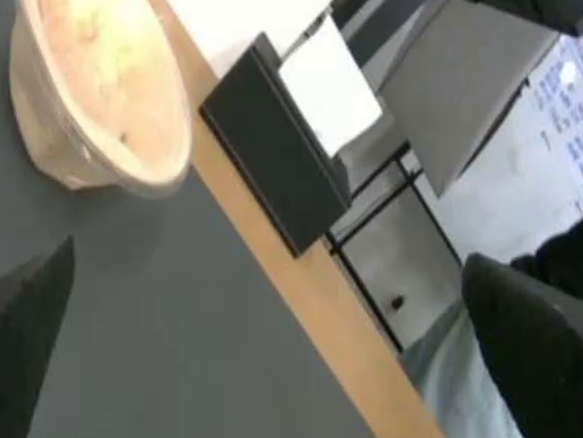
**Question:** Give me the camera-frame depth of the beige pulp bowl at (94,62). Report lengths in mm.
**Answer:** about 388mm

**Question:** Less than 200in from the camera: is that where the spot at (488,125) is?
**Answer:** yes

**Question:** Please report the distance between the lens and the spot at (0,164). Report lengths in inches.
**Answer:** about 11.4in

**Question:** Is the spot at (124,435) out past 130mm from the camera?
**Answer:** yes

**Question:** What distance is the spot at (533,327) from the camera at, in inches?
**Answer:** about 4.2in

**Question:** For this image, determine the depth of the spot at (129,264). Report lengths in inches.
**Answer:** about 14.1in

